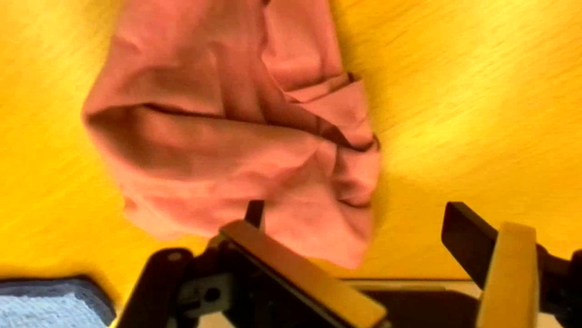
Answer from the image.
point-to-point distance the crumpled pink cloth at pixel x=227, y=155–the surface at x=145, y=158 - 45 mm.
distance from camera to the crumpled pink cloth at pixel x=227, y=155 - 199 mm.
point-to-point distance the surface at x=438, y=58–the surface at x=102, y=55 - 199 mm.
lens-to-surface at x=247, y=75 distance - 197 mm.
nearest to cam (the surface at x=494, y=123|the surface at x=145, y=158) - The surface at x=145, y=158.
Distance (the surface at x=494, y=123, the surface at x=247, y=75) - 167 mm.
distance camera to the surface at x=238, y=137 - 198 mm.
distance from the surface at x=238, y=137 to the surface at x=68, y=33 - 112 mm.
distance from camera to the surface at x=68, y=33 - 189 mm.
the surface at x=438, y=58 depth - 200 mm.
